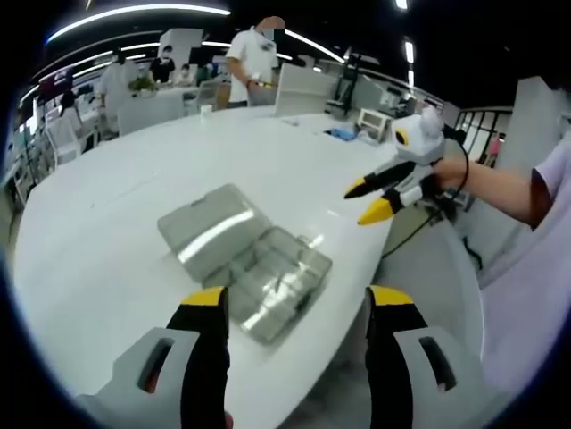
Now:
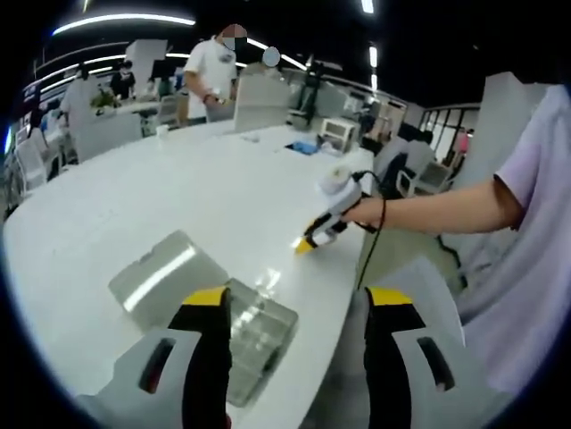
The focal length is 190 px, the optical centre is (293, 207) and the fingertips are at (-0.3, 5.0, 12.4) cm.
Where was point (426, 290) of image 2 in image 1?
[452, 264]
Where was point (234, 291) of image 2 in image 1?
[275, 241]
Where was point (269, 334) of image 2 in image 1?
[303, 282]
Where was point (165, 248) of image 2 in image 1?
[216, 196]
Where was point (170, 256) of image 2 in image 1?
[221, 204]
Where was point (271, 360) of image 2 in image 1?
[304, 301]
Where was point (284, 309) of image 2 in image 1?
[320, 257]
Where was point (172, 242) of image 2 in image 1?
[223, 192]
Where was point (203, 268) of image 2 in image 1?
[251, 215]
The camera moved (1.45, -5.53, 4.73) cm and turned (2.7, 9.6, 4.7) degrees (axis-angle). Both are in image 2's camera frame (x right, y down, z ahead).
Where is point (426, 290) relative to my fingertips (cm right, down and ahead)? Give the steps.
Same point in image 1: (452, 264)
Lens distortion: too large to triangulate
Depth by eye: about 20.5 cm
Right of the camera: about 19.3 cm
Down from the camera: about 12.0 cm
From the fingertips = (right, down, depth) - fingertips = (19.3, 12.0, 20.5) - (-0.3, 5.0, 12.4) = (19.6, 7.0, 8.1) cm
Would the fingertips close on that exact spot? no
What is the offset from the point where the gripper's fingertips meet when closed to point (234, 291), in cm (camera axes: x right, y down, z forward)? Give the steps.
Same point in image 1: (275, 241)
Lens distortion: too large to triangulate
Depth by eye: about 24.6 cm
Right of the camera: about -8.5 cm
Down from the camera: about 12.1 cm
From the fingertips = (right, down, depth) - fingertips = (-8.5, 12.1, 24.6) - (-0.3, 5.0, 12.4) = (-8.2, 7.1, 12.2) cm
Would the fingertips close on that exact spot? no
